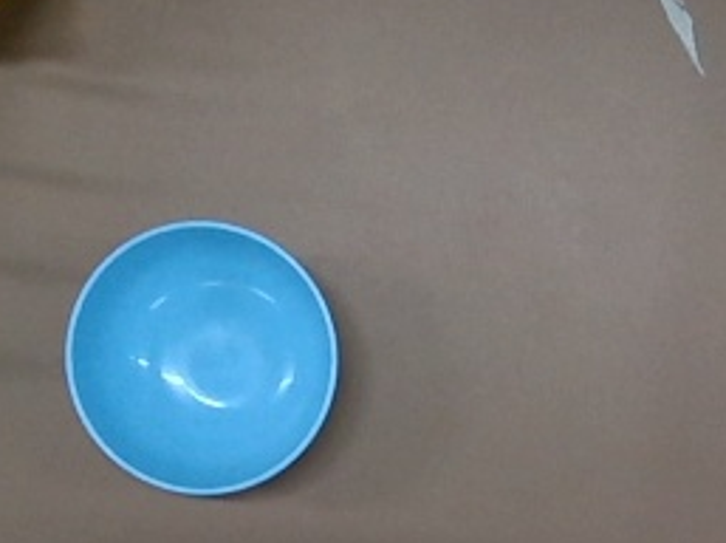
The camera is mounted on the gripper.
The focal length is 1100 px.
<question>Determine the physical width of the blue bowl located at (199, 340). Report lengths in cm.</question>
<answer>Looks like 13.4 centimeters.</answer>
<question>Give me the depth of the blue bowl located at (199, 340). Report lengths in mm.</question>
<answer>572 millimeters or so.</answer>
